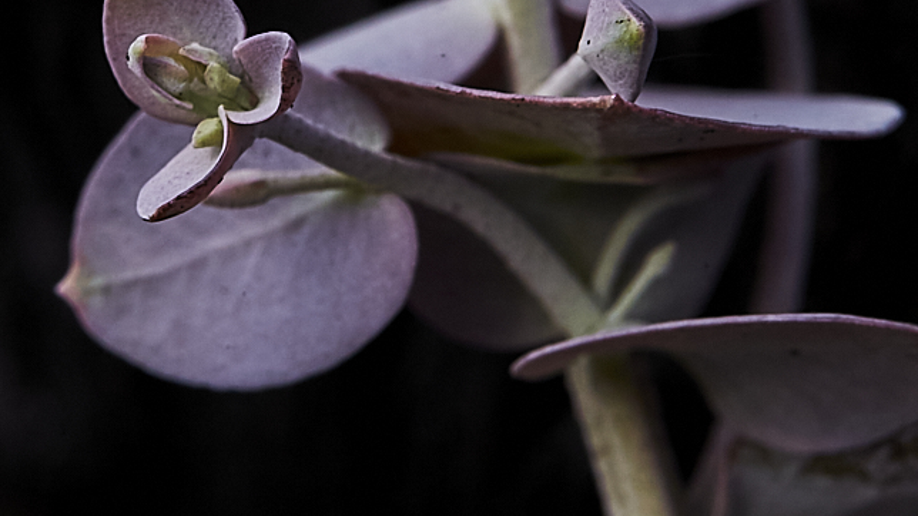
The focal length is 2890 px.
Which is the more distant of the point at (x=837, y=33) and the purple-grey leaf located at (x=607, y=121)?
point at (x=837, y=33)
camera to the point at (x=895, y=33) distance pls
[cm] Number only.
22.2
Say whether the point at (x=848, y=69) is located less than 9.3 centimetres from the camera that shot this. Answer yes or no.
No.
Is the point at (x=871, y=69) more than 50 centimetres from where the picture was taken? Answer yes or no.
No.
